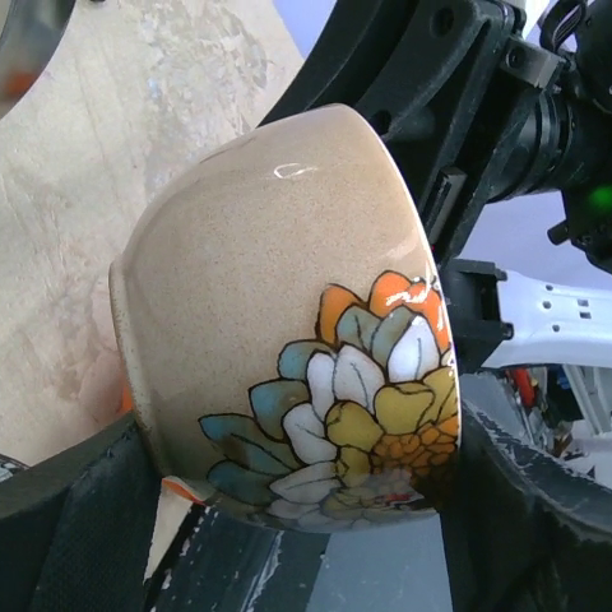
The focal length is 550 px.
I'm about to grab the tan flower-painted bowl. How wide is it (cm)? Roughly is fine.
My estimate is 7 cm.

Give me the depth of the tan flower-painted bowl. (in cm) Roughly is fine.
Approximately 10 cm.

